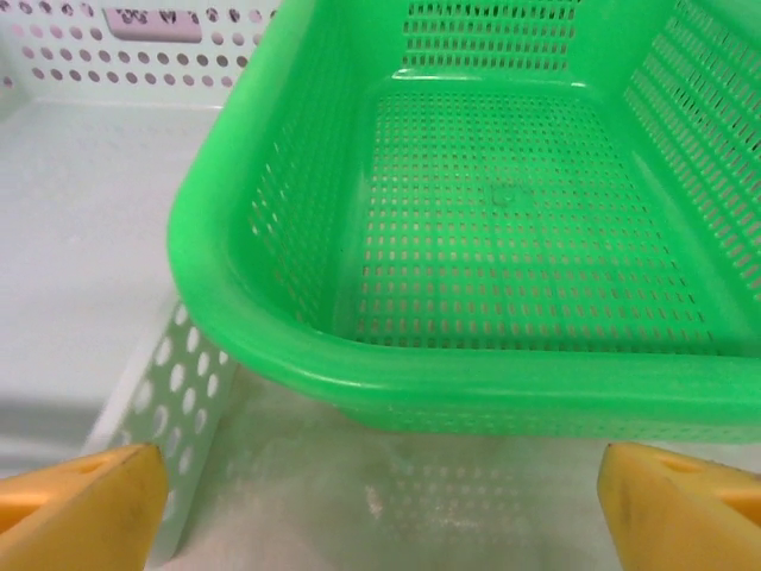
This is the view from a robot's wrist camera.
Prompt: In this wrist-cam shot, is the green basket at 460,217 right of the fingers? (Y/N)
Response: Y

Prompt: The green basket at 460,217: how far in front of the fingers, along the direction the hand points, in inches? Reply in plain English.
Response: 7.7 inches.

